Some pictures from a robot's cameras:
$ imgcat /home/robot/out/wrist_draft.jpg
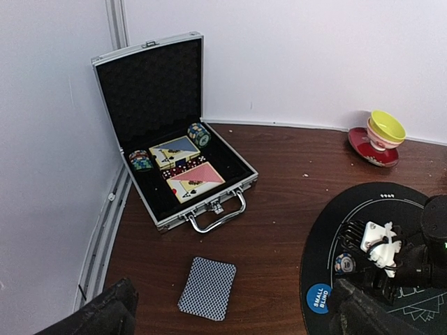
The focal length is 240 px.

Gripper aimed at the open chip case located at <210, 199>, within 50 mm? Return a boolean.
False

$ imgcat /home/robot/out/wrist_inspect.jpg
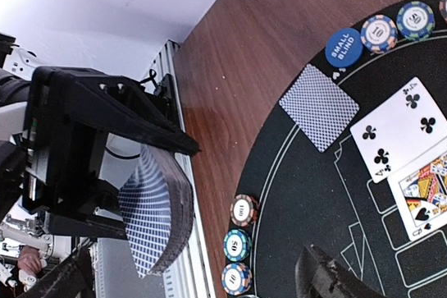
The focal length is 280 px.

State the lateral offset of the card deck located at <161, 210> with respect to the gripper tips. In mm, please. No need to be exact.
Left by 16 mm.

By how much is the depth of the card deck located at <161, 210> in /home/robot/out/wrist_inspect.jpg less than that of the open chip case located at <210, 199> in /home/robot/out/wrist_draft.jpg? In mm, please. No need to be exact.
268 mm.

